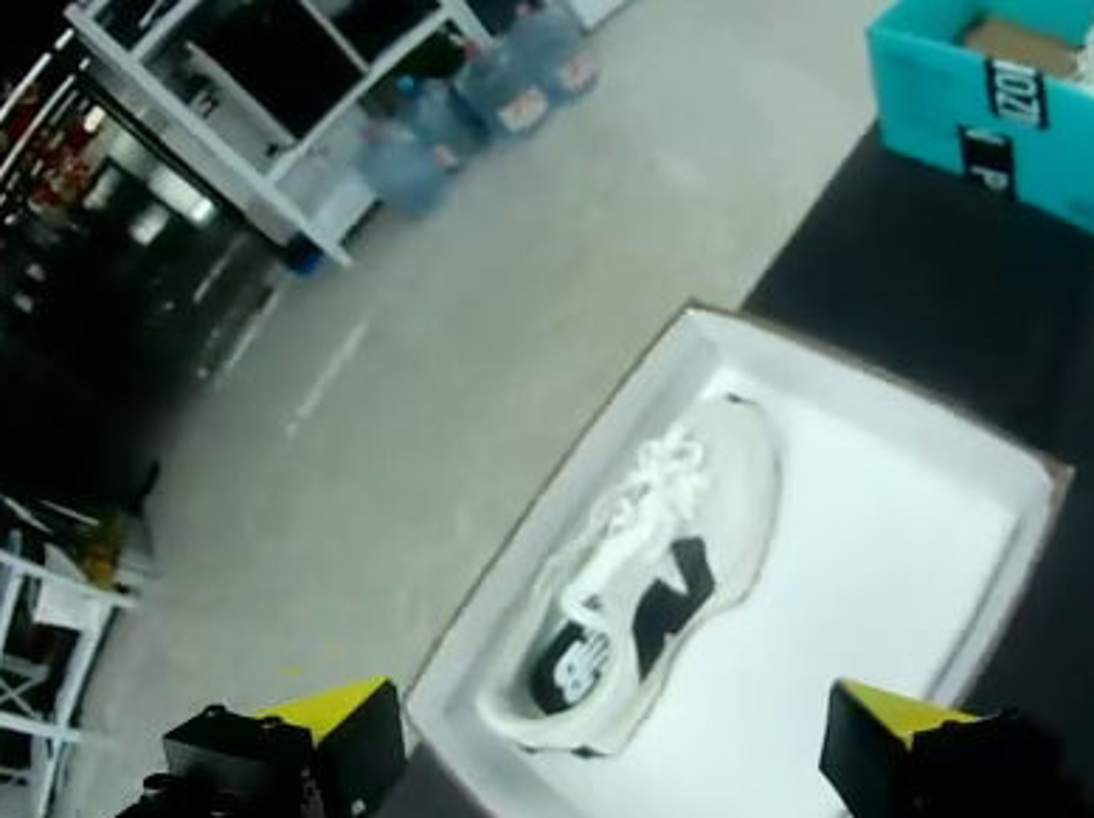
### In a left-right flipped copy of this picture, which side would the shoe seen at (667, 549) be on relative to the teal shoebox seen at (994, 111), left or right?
right

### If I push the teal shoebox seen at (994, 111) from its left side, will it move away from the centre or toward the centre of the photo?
away from the centre

